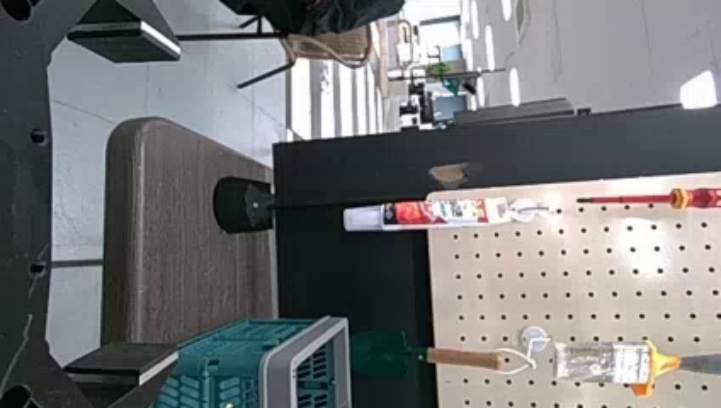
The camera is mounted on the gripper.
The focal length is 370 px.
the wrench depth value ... not in the image
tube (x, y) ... column 437, row 211
